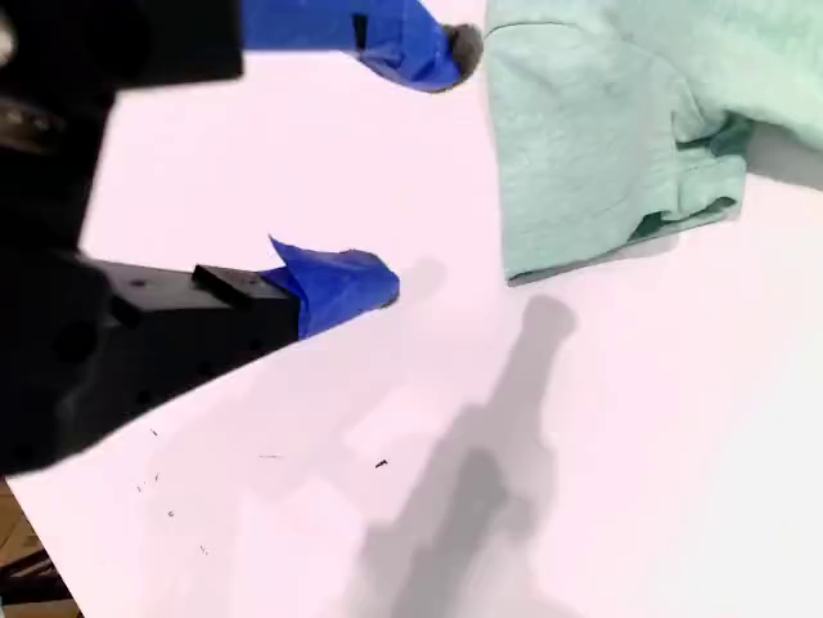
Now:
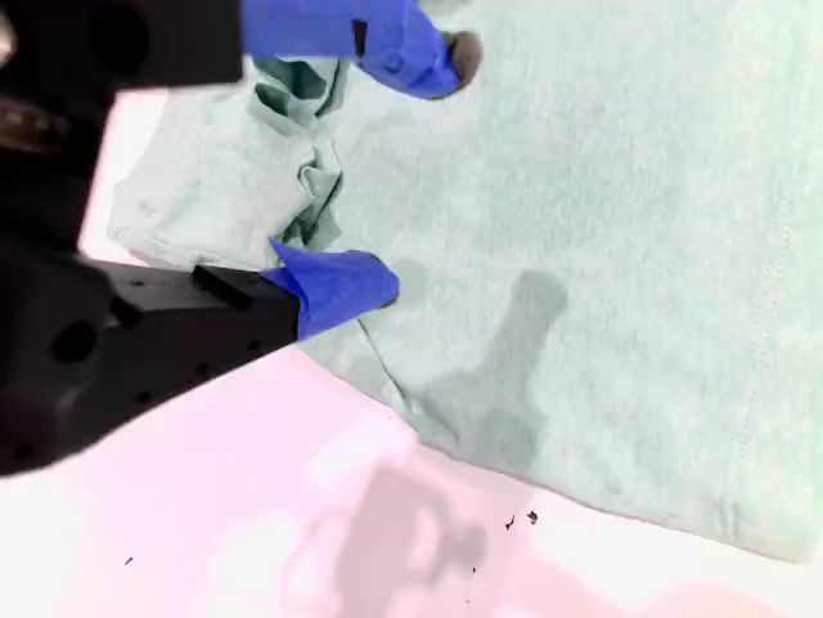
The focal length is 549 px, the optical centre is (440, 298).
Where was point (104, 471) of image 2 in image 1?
[337, 399]
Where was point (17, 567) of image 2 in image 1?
[198, 486]
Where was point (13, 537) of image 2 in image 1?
[200, 451]
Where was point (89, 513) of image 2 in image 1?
[308, 443]
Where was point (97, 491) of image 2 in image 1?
[323, 420]
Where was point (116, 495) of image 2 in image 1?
[350, 430]
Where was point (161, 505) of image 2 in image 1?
[417, 457]
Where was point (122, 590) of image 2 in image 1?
[341, 550]
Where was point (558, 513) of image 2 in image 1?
out of view
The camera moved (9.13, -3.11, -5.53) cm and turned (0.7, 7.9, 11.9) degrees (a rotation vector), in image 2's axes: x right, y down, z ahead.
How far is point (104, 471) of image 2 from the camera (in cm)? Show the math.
Match in image 1: (337, 399)
Lens distortion: too large to triangulate
Depth ~ 24.6 cm
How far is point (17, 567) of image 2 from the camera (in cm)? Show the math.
Match in image 1: (198, 486)
Lens distortion: too large to triangulate
Depth ~ 27.1 cm
